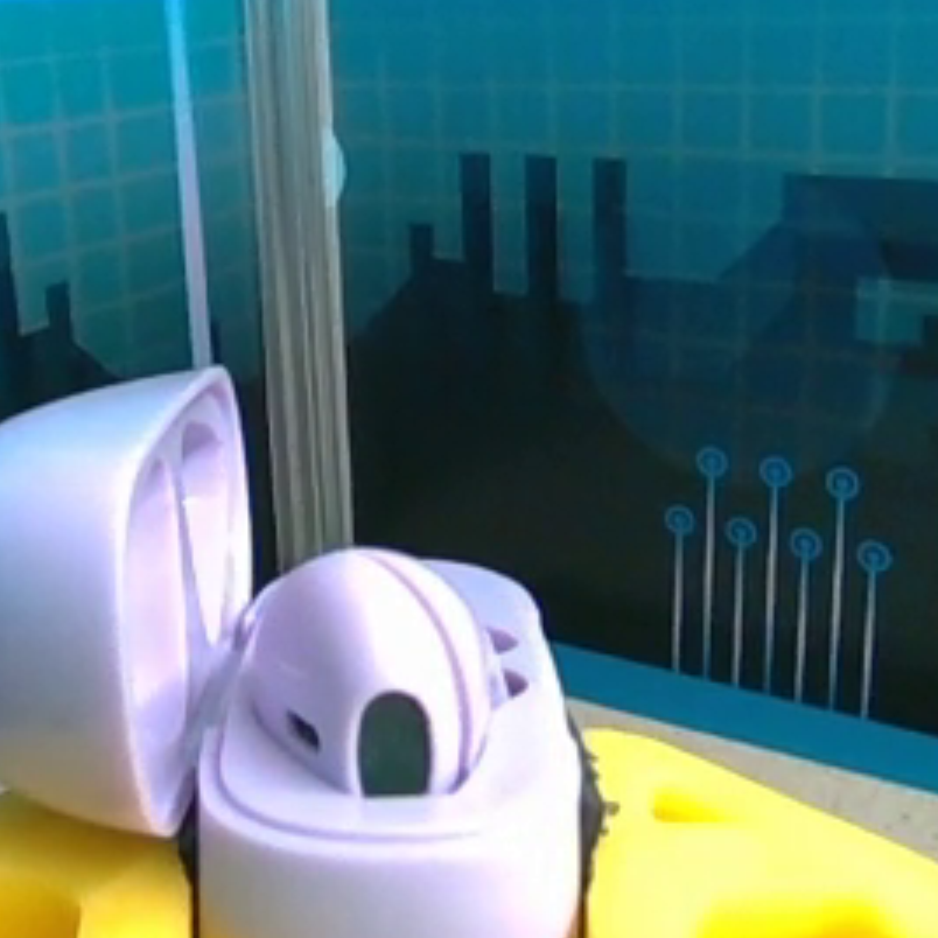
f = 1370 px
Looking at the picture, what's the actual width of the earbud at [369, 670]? Approximately 1.4 centimetres
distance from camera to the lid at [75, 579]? Approximately 6.6 centimetres
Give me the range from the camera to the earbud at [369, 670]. Approximately 6.9 centimetres
